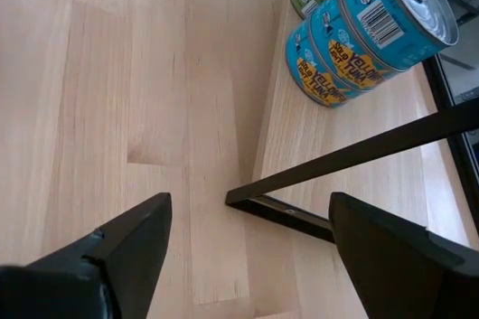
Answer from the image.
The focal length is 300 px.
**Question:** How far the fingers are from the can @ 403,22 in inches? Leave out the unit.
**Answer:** 6.7

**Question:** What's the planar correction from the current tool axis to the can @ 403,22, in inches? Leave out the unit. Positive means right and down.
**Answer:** 4.2, -2.8

